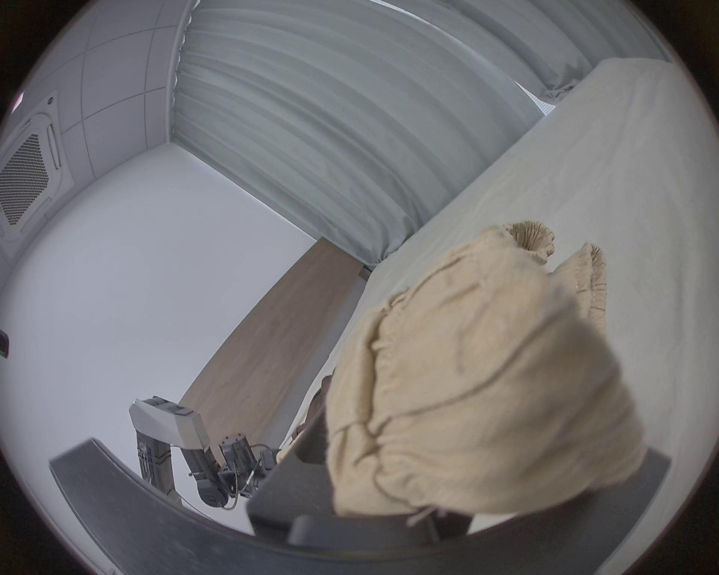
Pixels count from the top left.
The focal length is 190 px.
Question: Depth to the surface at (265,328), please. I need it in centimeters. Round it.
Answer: 96cm

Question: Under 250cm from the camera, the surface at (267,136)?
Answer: yes

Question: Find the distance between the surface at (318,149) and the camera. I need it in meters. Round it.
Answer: 1.01m

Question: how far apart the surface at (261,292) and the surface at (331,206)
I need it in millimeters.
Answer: 735mm

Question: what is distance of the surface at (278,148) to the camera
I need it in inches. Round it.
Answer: 42in

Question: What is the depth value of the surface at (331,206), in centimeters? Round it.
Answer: 127cm

